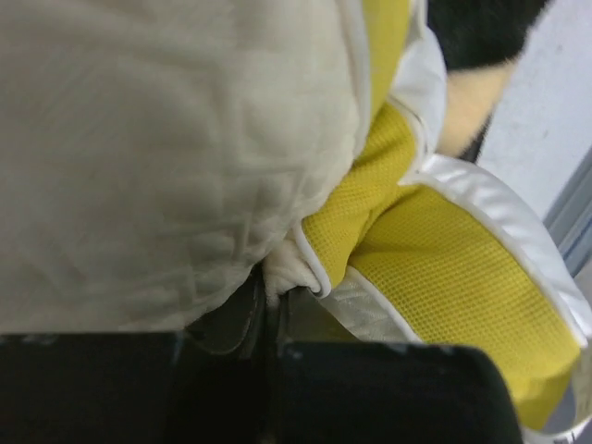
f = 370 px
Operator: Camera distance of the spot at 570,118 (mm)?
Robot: approx. 267 mm
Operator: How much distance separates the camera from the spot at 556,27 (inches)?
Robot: approx. 9.1 in
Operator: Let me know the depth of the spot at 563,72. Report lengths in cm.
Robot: approx. 24.8 cm
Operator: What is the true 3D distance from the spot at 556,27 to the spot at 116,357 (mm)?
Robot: approx. 304 mm
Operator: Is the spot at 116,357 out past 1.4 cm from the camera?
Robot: yep
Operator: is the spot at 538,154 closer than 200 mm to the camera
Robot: nope
